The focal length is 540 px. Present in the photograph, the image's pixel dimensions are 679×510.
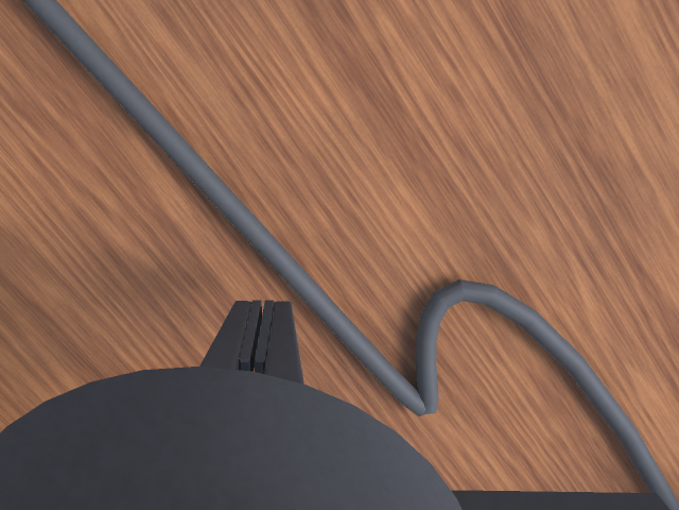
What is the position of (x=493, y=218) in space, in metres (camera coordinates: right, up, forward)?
(0.042, 0.010, 0.153)

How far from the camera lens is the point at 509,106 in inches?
5.67

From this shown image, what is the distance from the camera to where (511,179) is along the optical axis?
15.0 cm

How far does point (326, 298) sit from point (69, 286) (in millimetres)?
75

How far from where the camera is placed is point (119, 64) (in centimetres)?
13.5

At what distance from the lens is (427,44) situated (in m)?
0.138

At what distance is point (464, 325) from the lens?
16.2 cm

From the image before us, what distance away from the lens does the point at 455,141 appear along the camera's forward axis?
5.74 inches

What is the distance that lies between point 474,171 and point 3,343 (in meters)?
0.146

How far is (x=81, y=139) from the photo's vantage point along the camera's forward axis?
14.0 centimetres

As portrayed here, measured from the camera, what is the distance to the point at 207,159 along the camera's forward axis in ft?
0.471

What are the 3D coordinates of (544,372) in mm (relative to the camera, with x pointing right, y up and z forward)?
(61, -35, 168)

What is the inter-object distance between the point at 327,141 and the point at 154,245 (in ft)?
0.185

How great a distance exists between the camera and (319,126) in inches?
5.62

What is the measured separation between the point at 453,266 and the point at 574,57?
0.061m

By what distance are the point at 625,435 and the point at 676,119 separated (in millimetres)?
91

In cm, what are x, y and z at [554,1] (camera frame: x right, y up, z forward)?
(5.2, 6.2, 13.7)
